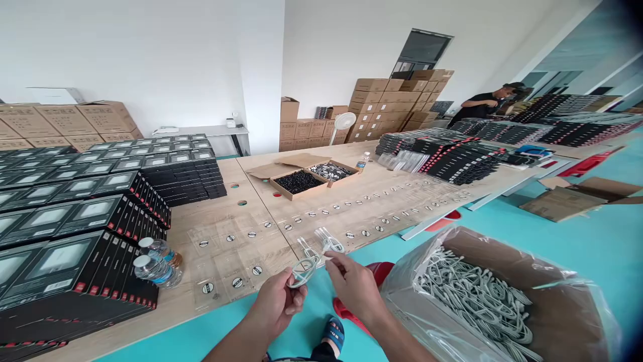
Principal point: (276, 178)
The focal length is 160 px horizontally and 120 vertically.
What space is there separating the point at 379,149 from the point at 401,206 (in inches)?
34.80

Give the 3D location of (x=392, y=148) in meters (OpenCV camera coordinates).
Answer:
(1.006, -0.347, 1.394)

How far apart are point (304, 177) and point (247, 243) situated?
2.091 feet

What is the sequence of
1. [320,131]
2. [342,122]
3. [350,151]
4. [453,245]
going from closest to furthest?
[453,245] → [350,151] → [342,122] → [320,131]

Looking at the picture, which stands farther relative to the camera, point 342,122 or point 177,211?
point 342,122

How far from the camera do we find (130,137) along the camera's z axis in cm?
195.1

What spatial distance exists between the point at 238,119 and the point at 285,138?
2.804 ft

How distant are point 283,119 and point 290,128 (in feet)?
0.764

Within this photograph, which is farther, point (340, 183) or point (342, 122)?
point (342, 122)

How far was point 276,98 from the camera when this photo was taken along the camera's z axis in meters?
2.162

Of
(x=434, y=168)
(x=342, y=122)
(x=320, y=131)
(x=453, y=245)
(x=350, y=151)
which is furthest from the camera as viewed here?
(x=320, y=131)

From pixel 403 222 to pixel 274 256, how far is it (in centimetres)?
69.1

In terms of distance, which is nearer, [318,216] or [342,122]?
[318,216]

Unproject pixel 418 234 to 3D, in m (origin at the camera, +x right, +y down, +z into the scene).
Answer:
(1.302, 0.692, 1.480)

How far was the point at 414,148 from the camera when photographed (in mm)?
1296

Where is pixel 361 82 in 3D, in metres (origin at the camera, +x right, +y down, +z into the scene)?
(1.408, -2.114, 2.671)

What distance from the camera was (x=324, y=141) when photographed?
3044 mm

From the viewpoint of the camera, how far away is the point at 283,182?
1.029 m

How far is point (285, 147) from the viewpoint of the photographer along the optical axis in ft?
9.814

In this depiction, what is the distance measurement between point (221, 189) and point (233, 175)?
27.1cm

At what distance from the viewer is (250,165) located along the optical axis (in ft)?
4.345

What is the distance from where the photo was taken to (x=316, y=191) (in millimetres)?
998

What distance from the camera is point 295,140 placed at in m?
2.879
